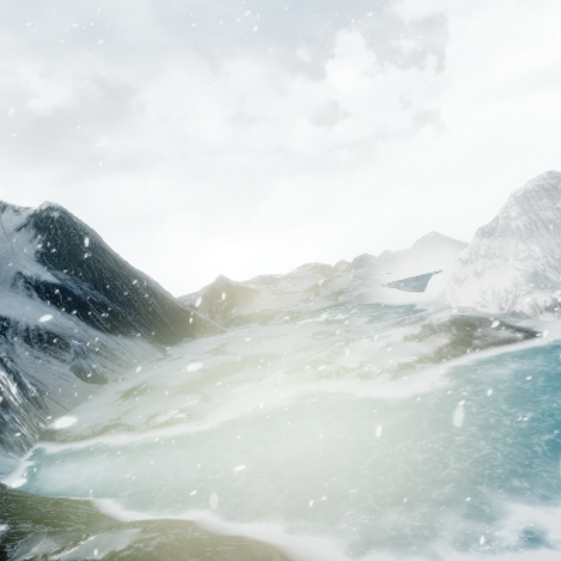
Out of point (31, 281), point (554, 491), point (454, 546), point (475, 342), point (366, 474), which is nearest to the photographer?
point (454, 546)

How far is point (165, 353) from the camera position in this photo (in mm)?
24129

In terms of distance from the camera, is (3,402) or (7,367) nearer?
(3,402)

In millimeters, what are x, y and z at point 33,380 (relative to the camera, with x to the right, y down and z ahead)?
(-9831, 4034, 17385)

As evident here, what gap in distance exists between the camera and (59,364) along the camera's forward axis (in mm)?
18912

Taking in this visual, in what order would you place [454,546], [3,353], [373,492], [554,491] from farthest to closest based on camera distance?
[3,353], [373,492], [554,491], [454,546]

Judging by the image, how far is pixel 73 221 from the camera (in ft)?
93.3

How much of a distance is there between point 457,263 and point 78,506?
18.5 meters

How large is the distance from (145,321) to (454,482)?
22173 mm

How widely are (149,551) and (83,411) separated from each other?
11.6m

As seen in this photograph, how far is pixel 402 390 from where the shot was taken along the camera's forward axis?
11.3m

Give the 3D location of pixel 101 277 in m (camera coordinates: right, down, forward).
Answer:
(-10.55, -0.03, 26.48)

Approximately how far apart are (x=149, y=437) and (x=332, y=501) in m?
6.48

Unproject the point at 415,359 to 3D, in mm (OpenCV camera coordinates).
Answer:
(3976, 2389, 13188)

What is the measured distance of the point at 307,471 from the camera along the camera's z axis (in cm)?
850

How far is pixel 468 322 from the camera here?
1478 centimetres

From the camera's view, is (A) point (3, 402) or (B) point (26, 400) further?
(B) point (26, 400)

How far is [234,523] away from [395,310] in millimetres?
20012

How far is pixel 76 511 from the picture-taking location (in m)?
7.61

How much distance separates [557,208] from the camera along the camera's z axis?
19.8 meters

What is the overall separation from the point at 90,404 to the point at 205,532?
1185 cm

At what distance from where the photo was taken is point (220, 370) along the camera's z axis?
16.2 meters

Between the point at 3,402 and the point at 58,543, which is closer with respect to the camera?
the point at 58,543
